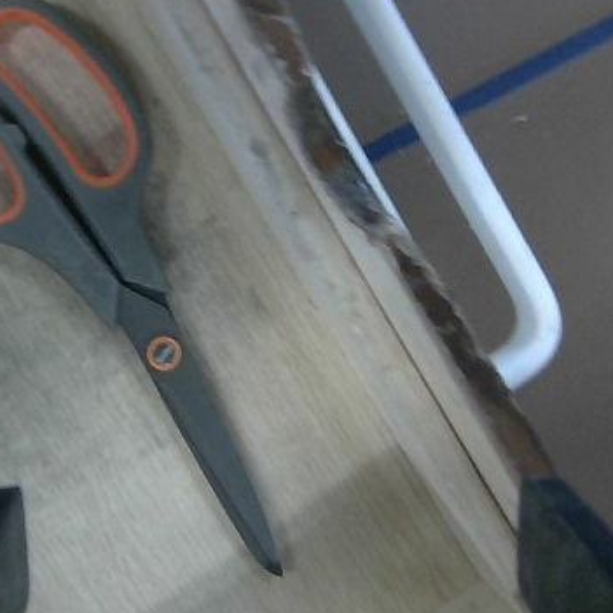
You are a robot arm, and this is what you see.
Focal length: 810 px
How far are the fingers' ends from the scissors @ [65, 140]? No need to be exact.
I'd put it at 13 cm.
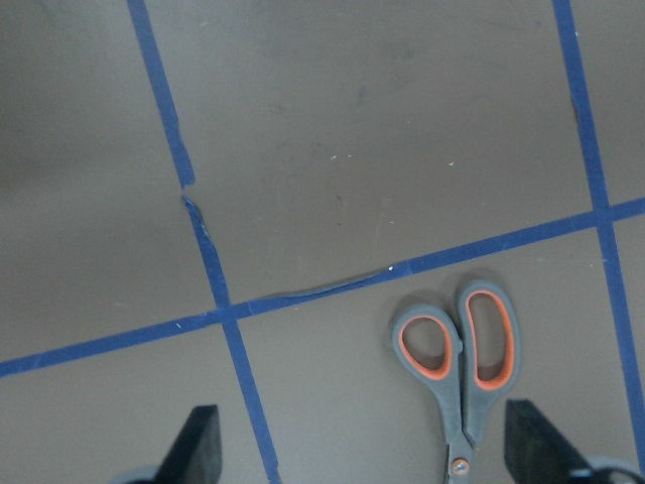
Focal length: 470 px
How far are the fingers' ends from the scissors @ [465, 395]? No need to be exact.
I'd put it at 15 cm.
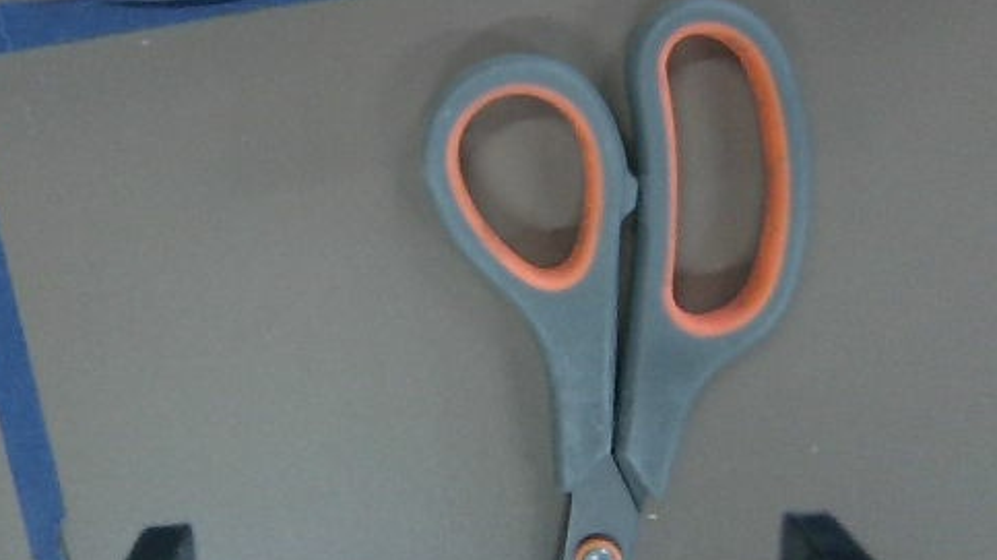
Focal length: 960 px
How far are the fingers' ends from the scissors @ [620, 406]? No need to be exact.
I'd put it at 5 cm.
